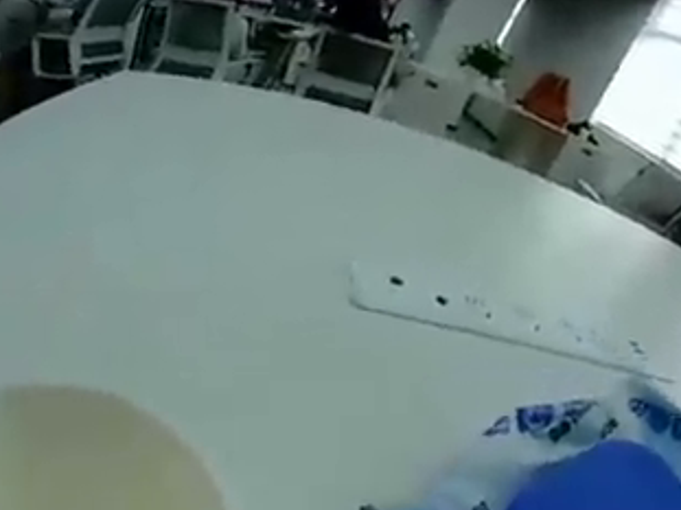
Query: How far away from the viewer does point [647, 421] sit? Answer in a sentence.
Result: Looking through the camera, point [647, 421] is about 0.204 m away.
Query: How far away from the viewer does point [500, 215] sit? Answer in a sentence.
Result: Looking through the camera, point [500, 215] is about 0.537 m away.
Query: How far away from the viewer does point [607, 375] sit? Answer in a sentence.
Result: Looking through the camera, point [607, 375] is about 0.294 m away.
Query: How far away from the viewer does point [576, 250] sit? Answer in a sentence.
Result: Looking through the camera, point [576, 250] is about 0.521 m away.
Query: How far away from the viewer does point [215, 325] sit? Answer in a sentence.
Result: Looking through the camera, point [215, 325] is about 0.246 m away.
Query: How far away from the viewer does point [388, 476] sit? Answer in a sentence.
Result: Looking through the camera, point [388, 476] is about 0.183 m away.
